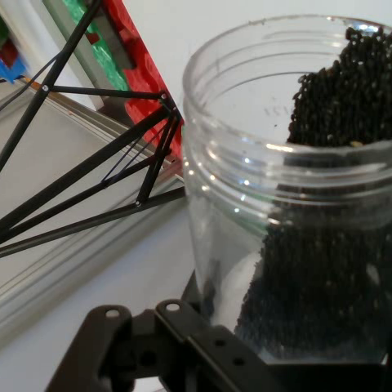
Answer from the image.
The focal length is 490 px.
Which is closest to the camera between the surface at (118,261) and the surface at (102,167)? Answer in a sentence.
It's the surface at (118,261).
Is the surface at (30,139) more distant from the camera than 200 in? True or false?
False.
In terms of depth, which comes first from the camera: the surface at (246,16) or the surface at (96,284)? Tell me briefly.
Looks like the surface at (246,16).
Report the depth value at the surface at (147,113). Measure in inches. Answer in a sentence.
It's about 41.8 in away.
